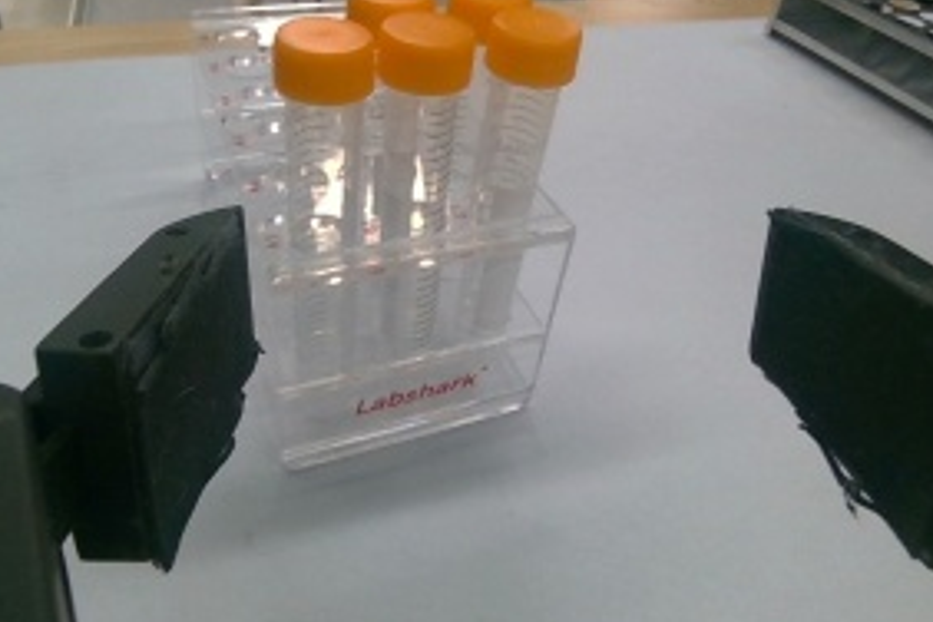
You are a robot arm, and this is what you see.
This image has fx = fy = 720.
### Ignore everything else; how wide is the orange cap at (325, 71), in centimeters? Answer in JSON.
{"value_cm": 1.9}

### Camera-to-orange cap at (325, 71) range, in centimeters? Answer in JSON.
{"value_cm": 14.1}

